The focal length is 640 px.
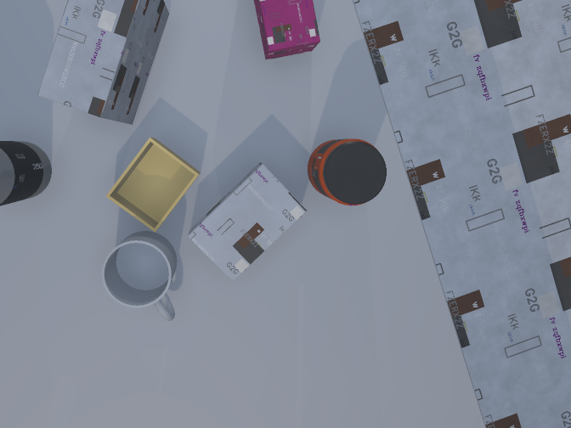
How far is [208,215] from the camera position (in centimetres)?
81.4

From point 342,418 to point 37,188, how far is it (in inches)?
20.67

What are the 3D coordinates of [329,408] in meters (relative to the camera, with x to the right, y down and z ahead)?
(0.063, 0.280, 0.922)

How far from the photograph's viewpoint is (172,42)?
0.85 metres

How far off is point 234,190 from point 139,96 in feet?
0.59

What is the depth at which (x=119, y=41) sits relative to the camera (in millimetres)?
635

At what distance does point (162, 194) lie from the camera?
0.87 m

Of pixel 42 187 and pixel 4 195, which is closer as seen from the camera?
pixel 4 195

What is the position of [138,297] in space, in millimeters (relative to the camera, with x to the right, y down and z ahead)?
(-191, 108, 832)

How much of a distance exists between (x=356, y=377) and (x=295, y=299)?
14.6cm

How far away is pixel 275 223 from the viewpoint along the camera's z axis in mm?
816

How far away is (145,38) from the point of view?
737mm

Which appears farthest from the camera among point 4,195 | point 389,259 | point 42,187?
point 389,259

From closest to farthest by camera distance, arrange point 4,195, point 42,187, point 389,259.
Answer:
point 4,195
point 42,187
point 389,259

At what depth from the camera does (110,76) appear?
0.64 m

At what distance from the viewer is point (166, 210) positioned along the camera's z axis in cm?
86.9

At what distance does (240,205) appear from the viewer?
31.86 inches

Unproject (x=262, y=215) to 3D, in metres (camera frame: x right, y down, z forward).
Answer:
(-0.030, 0.002, 0.813)

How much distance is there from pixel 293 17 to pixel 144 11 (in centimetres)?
19.1

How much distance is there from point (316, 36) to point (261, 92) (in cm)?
12.2

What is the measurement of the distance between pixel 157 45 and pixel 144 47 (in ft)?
0.32

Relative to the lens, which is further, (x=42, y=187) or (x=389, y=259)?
(x=389, y=259)
